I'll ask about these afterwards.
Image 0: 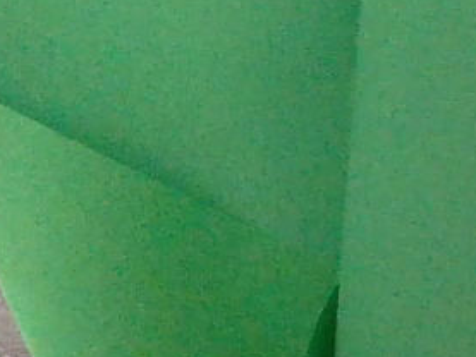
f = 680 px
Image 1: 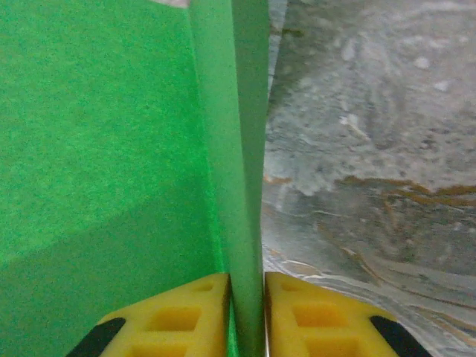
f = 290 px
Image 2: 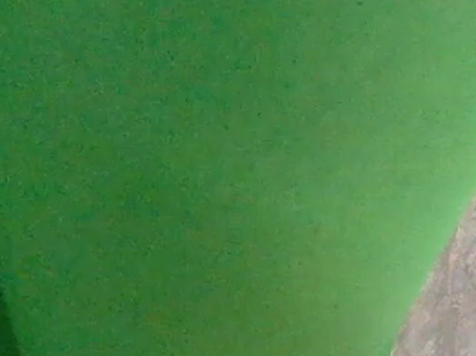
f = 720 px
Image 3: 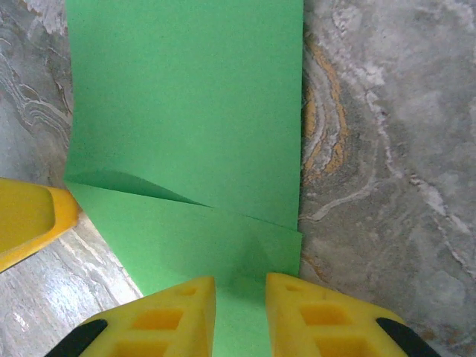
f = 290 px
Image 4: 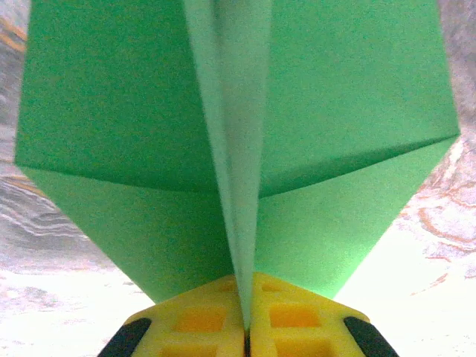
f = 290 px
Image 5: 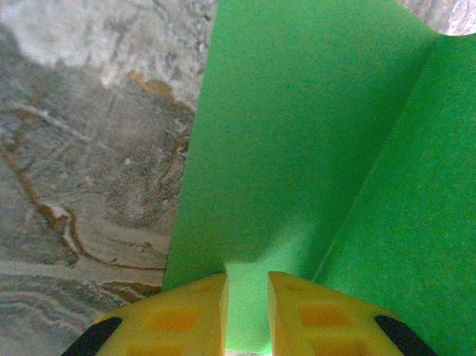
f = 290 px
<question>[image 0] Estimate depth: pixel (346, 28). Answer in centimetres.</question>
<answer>7.8 cm.</answer>
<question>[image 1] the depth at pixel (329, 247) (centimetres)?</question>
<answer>10.1 cm.</answer>
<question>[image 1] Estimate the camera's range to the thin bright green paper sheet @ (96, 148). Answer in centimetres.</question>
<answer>9.8 cm.</answer>
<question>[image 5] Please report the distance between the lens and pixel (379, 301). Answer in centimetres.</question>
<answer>7.1 cm.</answer>
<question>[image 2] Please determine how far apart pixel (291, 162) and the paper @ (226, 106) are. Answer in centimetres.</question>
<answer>1.1 cm.</answer>
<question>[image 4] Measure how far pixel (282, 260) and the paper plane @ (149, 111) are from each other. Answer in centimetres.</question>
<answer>5.5 cm.</answer>
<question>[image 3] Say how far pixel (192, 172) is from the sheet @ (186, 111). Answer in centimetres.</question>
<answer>2.0 cm.</answer>
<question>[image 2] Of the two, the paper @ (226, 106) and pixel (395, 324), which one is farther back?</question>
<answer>Pixel (395, 324).</answer>
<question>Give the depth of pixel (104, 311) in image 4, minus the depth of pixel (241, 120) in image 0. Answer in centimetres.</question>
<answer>2.0 cm.</answer>
